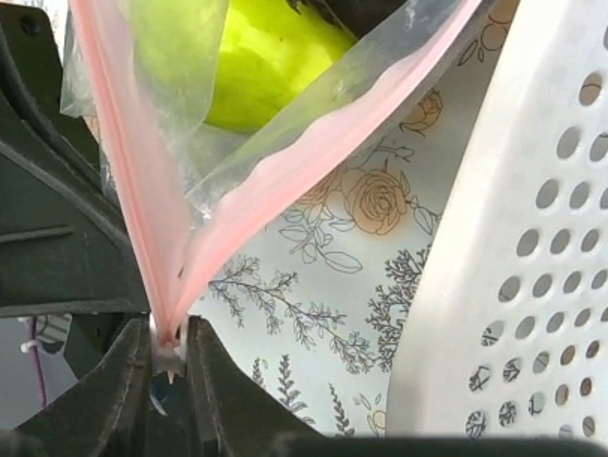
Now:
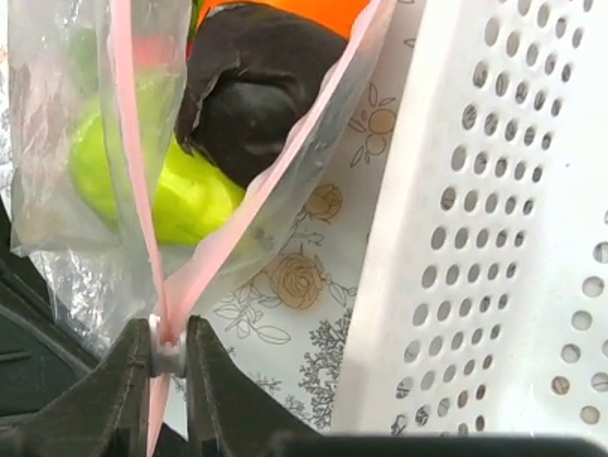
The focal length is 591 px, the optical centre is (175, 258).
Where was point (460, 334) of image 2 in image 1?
[577, 274]
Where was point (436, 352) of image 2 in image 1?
[541, 293]
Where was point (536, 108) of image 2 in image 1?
out of view
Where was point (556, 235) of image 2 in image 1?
out of view
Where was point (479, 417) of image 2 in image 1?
[586, 379]
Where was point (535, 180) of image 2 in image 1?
out of view
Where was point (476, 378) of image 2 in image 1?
[590, 331]
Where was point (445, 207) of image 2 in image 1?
[584, 99]
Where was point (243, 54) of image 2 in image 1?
out of view
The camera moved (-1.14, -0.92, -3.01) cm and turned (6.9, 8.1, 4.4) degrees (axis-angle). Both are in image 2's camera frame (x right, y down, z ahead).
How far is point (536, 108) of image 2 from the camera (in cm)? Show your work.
In image 1: out of view, so can't triangulate
Depth ~ 18.5 cm
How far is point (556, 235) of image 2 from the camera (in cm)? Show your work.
In image 1: out of view, so can't triangulate
Depth ~ 20.0 cm
